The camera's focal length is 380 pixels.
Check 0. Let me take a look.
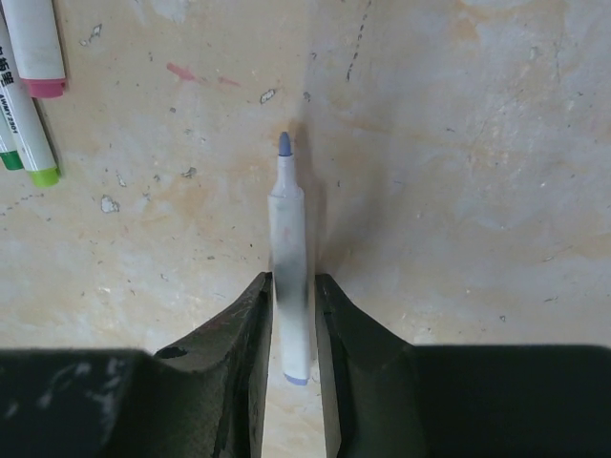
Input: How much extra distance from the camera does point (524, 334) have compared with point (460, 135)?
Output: Depth difference is 2.9 centimeters.
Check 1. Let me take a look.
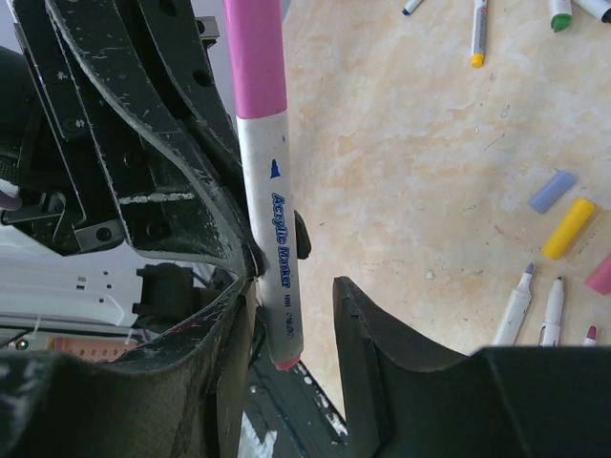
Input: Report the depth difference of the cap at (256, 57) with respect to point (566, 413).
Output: 4.9 centimeters behind.
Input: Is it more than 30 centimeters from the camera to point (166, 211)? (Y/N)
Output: N.
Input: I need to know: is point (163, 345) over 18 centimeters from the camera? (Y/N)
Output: N.
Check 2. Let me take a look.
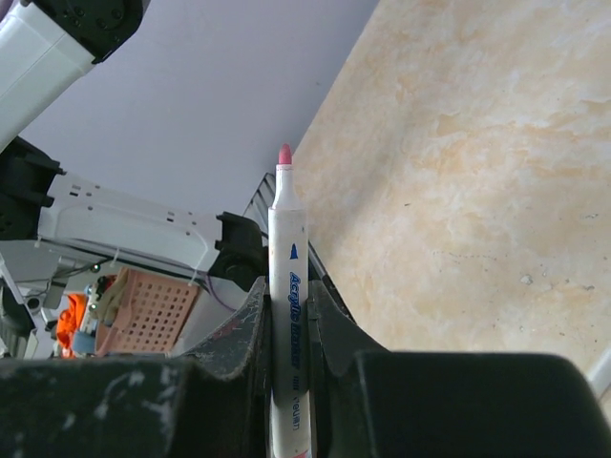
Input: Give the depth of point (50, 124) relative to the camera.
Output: The camera is 64.3 centimeters from point (50, 124).
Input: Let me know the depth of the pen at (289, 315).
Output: About 11.9 centimeters from the camera.
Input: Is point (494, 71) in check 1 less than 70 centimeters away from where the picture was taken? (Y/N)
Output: Y.
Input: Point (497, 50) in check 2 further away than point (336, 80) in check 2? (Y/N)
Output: N.
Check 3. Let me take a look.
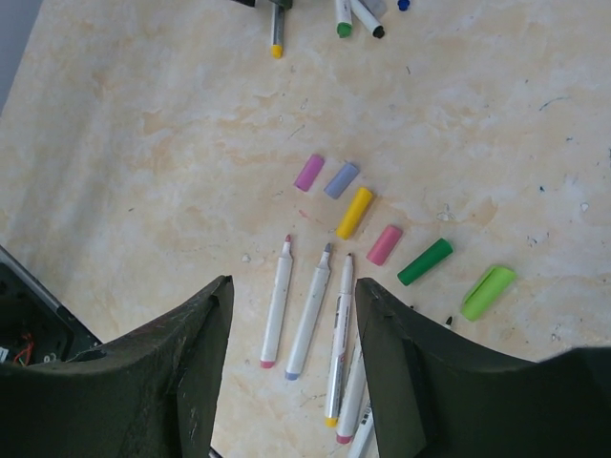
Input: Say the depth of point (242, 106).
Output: Point (242, 106) sits about 35.9 centimeters away.
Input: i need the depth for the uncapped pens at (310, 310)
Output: 29.3 centimeters or so.
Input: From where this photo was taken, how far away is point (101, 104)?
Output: It's about 45.7 centimeters away.
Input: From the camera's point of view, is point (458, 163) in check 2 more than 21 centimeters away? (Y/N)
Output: Y.
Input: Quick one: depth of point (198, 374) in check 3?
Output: It's roughly 9.7 centimeters from the lens.
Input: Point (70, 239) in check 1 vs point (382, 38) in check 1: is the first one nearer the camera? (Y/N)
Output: Y.
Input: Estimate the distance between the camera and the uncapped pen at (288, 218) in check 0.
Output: Maybe 12.8 centimeters.
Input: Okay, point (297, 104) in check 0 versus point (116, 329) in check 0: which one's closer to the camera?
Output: Point (297, 104) in check 0 is closer.
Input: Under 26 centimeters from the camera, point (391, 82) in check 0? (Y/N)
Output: Y.
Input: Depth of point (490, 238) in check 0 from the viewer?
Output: Approximately 12.7 centimeters.
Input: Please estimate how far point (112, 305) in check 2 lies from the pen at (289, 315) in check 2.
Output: 85.5 centimeters
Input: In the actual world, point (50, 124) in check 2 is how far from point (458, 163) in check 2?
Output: About 66.5 centimeters apart.
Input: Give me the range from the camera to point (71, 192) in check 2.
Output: Somewhere near 40.4 centimeters.
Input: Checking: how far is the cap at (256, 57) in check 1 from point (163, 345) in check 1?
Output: It comes to 6.6 centimeters.
